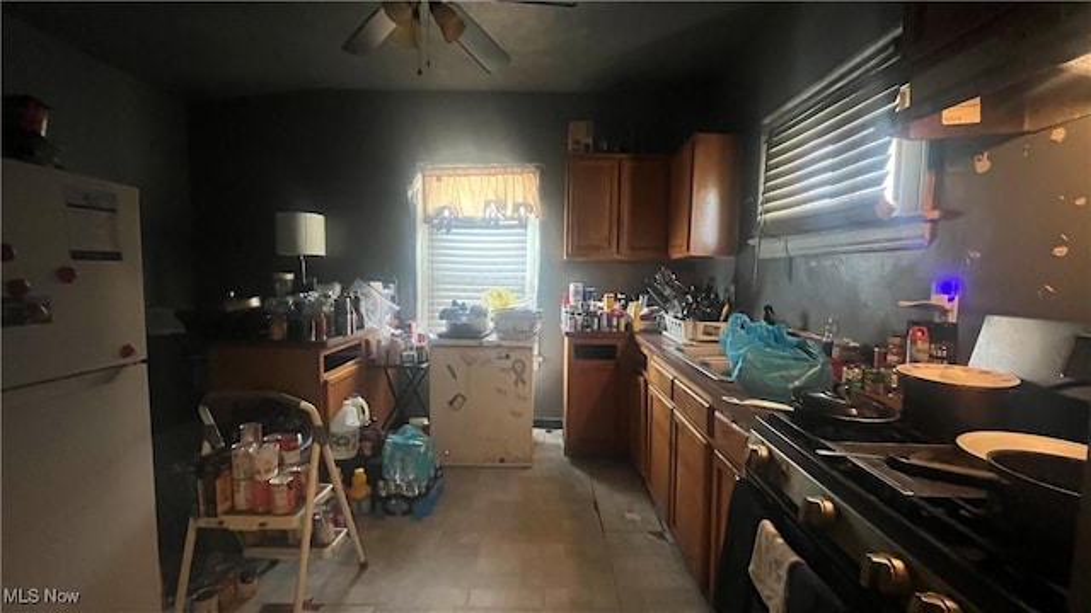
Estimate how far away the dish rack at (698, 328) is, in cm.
275.8
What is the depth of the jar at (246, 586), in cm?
193.9
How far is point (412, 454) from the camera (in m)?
2.734
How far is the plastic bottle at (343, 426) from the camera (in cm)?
272.3
